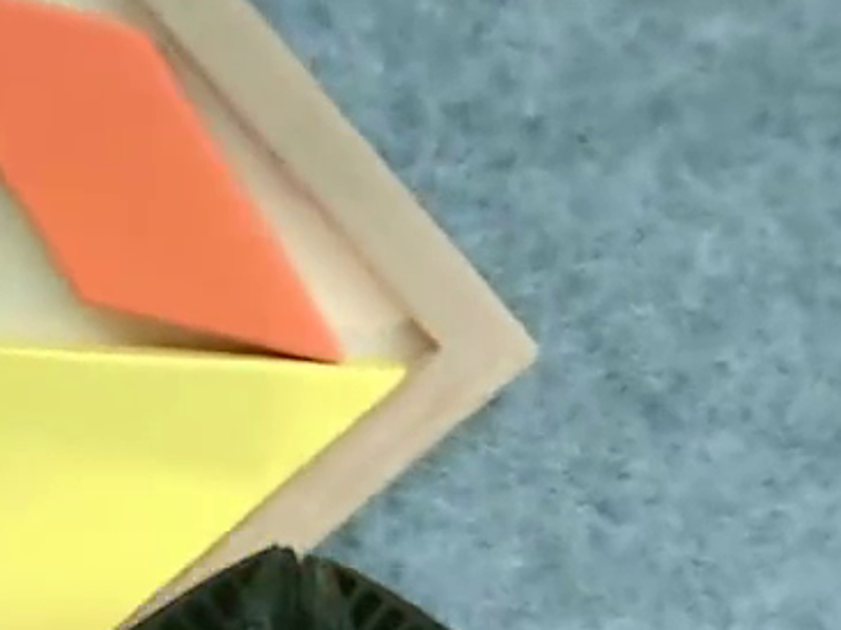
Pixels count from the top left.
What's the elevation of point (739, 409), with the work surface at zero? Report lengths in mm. 0 mm
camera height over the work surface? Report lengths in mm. 143 mm
